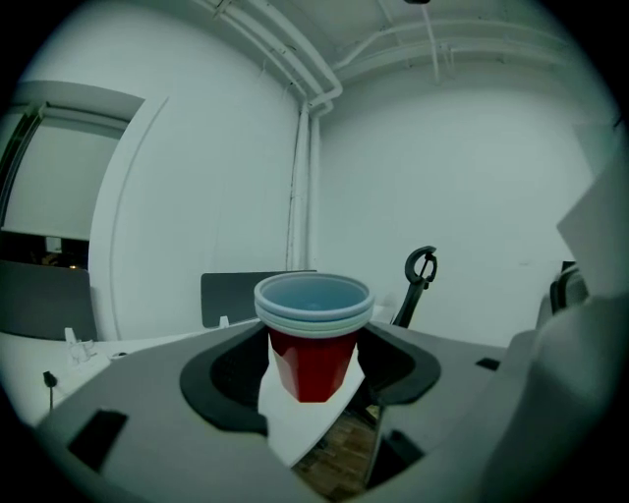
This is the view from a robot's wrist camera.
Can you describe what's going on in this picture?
A wide-angle camera on a gripper looks out over a room with plain white walls and exposed white pipes. Stacked cups, red on the outside with pale blue showing at the top, sit between the dark gripper jaws. Behind them are a white surface, dark panels and a window with its shade partly lowered.
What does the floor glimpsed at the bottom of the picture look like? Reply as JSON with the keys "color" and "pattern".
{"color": "brown", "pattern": "wood grain"}
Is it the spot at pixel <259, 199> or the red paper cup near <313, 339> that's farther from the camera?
The spot at pixel <259, 199>
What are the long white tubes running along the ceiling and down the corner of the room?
Pipes
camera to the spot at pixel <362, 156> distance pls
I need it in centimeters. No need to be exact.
121 centimetres
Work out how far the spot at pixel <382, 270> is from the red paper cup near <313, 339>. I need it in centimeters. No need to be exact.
112 centimetres
